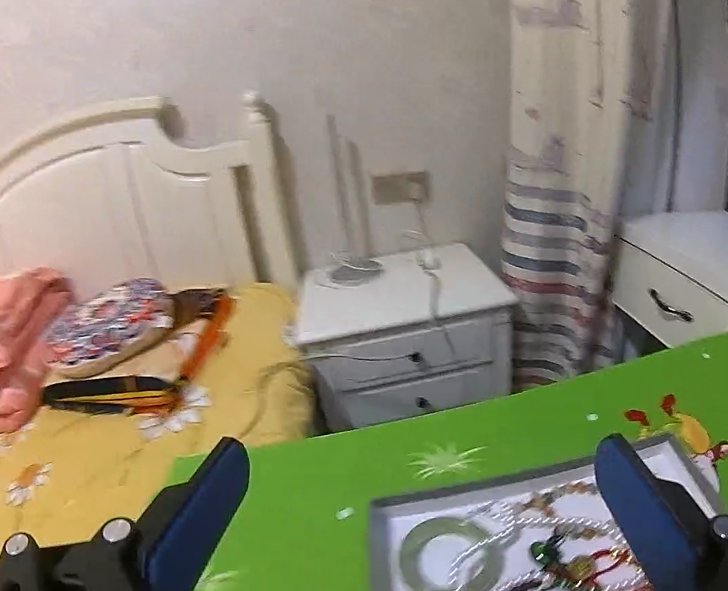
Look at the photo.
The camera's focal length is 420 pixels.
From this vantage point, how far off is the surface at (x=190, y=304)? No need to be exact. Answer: 108 cm
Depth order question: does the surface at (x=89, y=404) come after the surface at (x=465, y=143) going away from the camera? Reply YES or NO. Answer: NO
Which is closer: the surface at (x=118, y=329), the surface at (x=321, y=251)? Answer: the surface at (x=118, y=329)
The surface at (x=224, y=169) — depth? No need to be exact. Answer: 112 cm
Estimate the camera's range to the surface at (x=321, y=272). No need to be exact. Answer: 127 cm
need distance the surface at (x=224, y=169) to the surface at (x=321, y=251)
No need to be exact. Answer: 39 cm
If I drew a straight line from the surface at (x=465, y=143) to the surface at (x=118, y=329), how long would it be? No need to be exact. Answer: 108 cm
